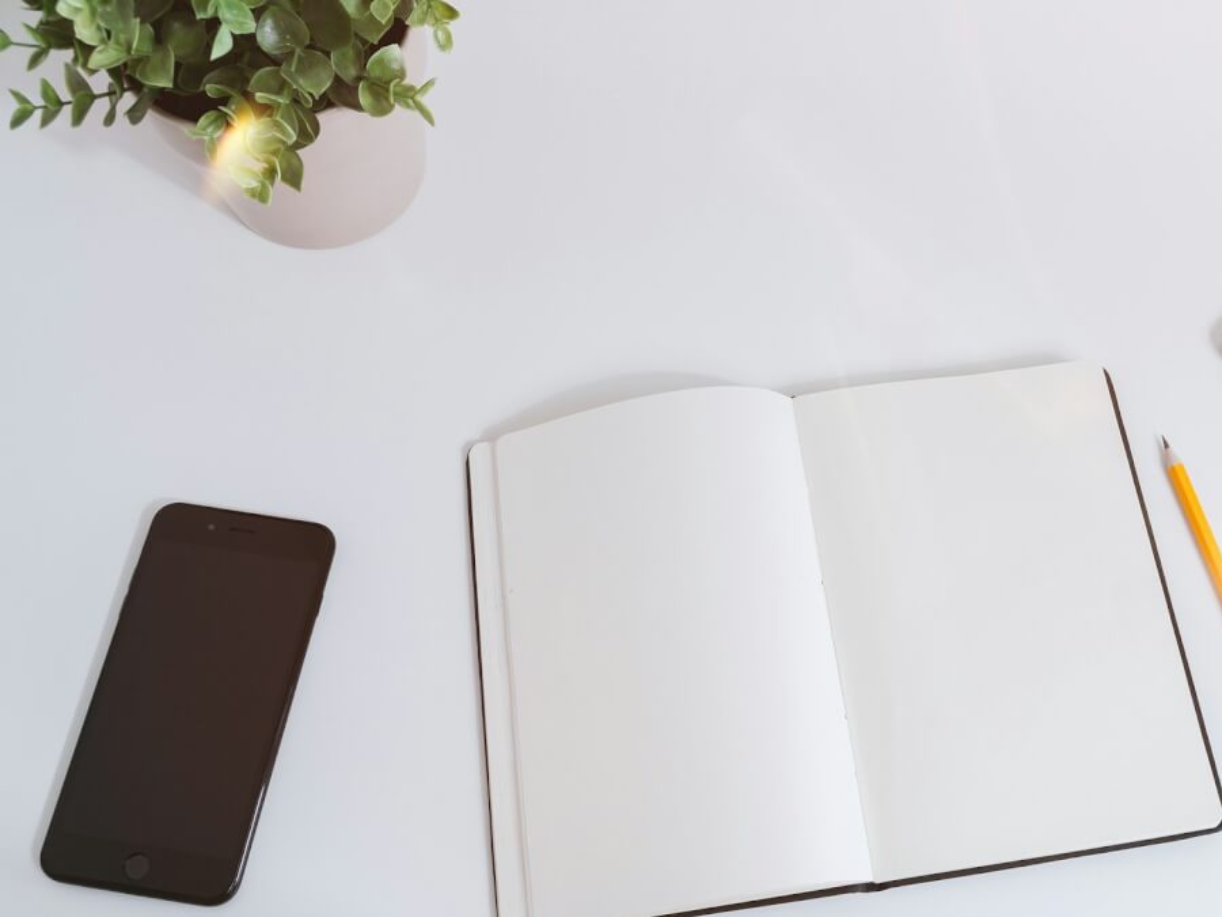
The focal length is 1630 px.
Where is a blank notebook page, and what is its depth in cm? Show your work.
Pixel: (1000, 624)
Opposite edges: (930, 383), (1067, 849)
Size in the image = √((1067 − 930)² + (849 − 383)²) = 486 px
Real size ≈ 19.4 cm
Depth = focal length × real size / size in the image = 1630 × 19.4 / 486 = 65.1 cm
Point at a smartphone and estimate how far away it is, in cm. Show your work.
Pixel: (189, 705)
Opposite edges: (124, 891), (258, 516)
Size in the image = √((258 − 124)² + (891 − 516)²) = 398 px
Real size ≈ 15.4 cm
Depth = focal length × real size / size in the image = 1630 × 15.4 / 398 = 63.1 cm
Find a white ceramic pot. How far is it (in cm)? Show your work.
Pixel: (333, 173)
Opposite edges: (228, 205), (424, 147)
Size in the image = √((424 − 228)² + (205 − 147)²) = 204 px
Real size ≈ 8.3 cm
Depth = focal length × real size / size in the image = 1630 × 8.3 / 204 = 66.3 cm
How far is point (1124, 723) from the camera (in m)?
0.644
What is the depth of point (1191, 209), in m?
0.751
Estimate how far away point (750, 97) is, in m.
0.758
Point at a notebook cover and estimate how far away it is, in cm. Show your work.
Pixel: (503, 712)
Opposite edges: (482, 698), (1206, 738)
Size in the image = √((1206 − 482)² + (738 − 698)²) = 725 px
Real size ≈ 28.4 cm
Depth = focal length × real size / size in the image = 1630 × 28.4 / 725 = 63.9 cm
